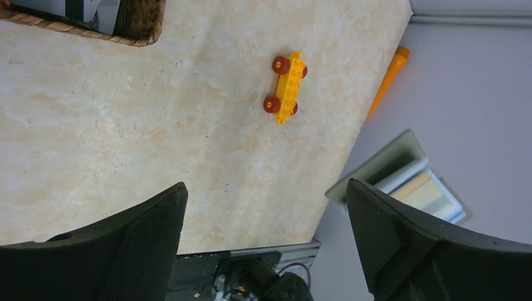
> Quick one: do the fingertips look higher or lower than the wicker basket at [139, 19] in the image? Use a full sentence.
The fingertips are lower in the image.
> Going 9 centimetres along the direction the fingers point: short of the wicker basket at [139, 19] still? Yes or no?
Yes
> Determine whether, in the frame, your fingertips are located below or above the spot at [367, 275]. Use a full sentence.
In the frame, the fingertips are above the spot at [367, 275].
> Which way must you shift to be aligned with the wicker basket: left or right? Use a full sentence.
Relative to the end effector, the wicker basket falls on the left.
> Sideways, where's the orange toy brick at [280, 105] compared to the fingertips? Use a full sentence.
To line the gripper up with the orange toy brick at [280, 105], it needs to move 1.5 centimetres to the right.
